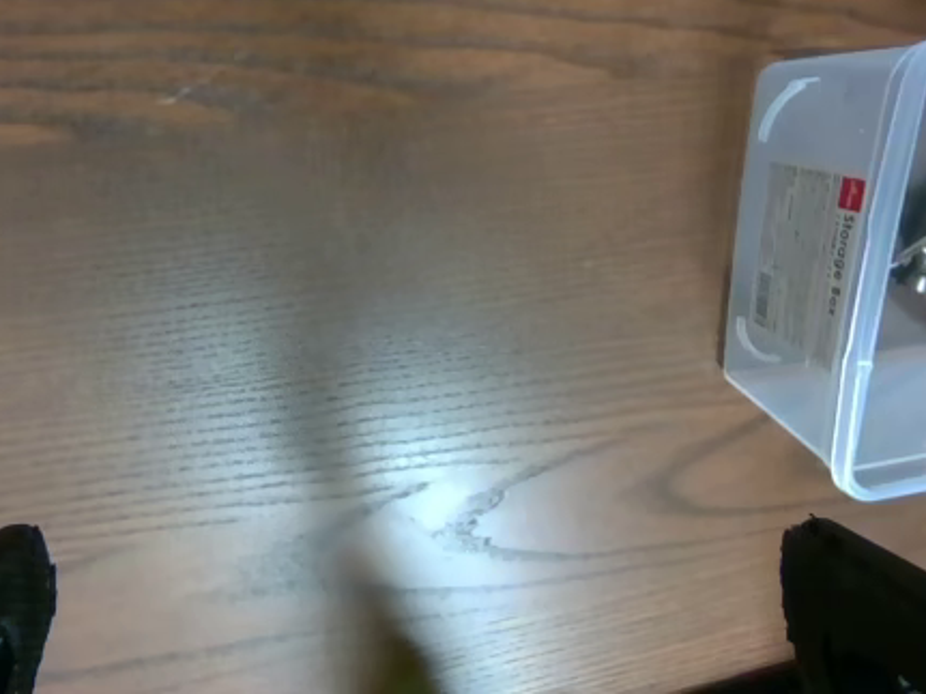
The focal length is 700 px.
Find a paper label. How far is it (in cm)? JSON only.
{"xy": [815, 203], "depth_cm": 28.6}
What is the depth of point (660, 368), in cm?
36.3
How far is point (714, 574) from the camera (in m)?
0.420
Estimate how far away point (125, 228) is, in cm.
27.7
